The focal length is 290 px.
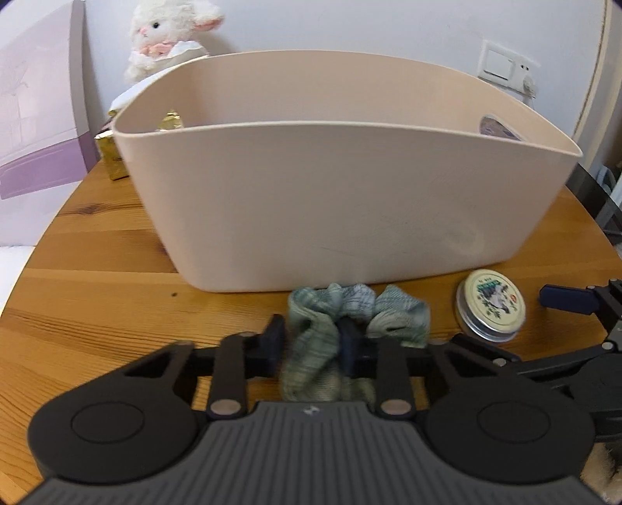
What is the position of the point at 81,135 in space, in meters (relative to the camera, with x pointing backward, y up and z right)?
(-0.399, 0.231, -0.453)

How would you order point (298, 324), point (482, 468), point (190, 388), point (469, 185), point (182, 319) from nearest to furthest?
point (482, 468), point (190, 388), point (469, 185), point (298, 324), point (182, 319)

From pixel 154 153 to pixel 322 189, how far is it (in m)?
0.070

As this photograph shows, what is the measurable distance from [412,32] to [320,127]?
20.22 inches

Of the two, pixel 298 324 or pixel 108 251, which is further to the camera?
pixel 108 251

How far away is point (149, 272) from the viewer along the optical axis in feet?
0.649

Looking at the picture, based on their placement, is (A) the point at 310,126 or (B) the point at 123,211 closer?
(A) the point at 310,126

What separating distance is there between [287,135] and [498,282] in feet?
0.577

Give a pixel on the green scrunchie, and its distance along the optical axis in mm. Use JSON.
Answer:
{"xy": [349, 310], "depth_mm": 150}

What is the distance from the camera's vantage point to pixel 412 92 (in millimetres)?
273

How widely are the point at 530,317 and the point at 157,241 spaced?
314mm

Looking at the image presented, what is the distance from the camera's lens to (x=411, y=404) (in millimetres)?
60

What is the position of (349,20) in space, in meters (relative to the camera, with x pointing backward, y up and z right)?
(-0.389, 0.413, 0.066)

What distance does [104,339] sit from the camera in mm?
157

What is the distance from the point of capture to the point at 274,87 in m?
0.256

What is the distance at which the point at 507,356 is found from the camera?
0.375 ft

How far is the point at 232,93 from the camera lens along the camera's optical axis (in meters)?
0.250

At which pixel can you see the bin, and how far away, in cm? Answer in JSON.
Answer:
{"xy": [331, 202], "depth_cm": 12.3}

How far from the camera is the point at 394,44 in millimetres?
421
